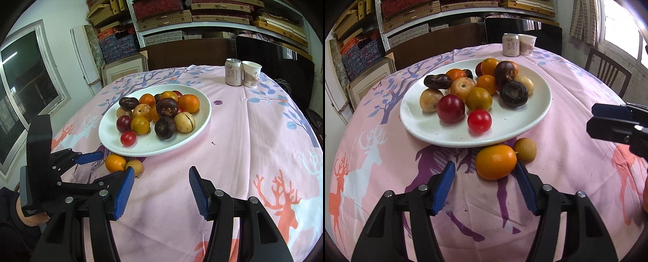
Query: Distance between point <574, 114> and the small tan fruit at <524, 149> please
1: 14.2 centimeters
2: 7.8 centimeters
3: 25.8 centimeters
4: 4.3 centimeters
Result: 1: 14.2 centimeters
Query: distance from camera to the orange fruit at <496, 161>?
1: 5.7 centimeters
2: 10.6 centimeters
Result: 2: 10.6 centimeters
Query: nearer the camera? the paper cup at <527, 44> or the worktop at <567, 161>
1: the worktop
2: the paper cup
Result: 1: the worktop
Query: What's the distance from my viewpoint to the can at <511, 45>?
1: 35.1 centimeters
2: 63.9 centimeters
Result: 1: 35.1 centimeters
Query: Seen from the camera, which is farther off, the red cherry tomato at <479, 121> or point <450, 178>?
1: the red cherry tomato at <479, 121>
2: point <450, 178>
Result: 1: the red cherry tomato at <479, 121>
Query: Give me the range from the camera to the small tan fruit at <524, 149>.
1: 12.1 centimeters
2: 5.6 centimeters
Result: 1: 12.1 centimeters
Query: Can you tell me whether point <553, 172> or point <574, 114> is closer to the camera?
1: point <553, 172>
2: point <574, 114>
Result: 1: point <553, 172>
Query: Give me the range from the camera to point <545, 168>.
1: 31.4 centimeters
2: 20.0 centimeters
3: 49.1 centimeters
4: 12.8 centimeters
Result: 4: 12.8 centimeters
